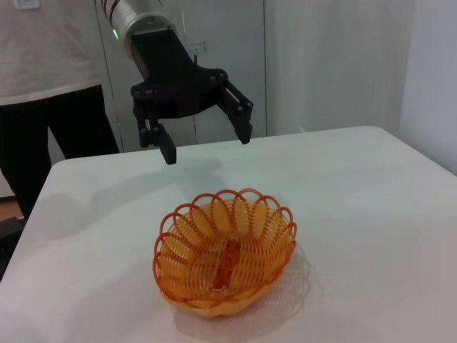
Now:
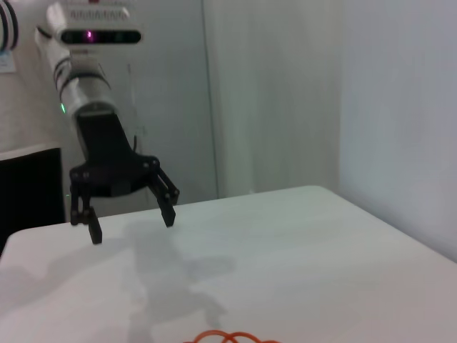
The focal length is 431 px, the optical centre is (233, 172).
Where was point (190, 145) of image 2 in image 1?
[241, 79]
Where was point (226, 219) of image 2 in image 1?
[272, 160]
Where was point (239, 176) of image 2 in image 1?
[290, 115]
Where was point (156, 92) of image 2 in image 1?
[208, 21]
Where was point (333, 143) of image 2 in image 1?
[398, 82]
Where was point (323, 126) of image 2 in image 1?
[388, 62]
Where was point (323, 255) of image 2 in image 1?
[374, 205]
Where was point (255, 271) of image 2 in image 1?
[299, 218]
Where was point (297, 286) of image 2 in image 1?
[343, 237]
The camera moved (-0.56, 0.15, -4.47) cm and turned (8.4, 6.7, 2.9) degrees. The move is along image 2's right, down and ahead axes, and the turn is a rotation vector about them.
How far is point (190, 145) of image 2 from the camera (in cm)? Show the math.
In image 1: (241, 79)
Lens distortion: small
With the camera's turn undone = (241, 79) rotated by (-8.4, -6.7, -2.9) degrees = (188, 144)
Parallax in x = 188 - 190 = -2 px, too small to triangulate
Estimated depth ≈ 190.5 cm
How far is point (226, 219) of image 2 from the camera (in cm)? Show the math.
In image 1: (272, 160)
Lens distortion: small
With the camera's turn undone = (272, 160) rotated by (-8.4, -6.7, -2.9) degrees = (222, 223)
Parallax in x = 222 - 226 = -4 px, too small to triangulate
Estimated depth ≈ 78.7 cm
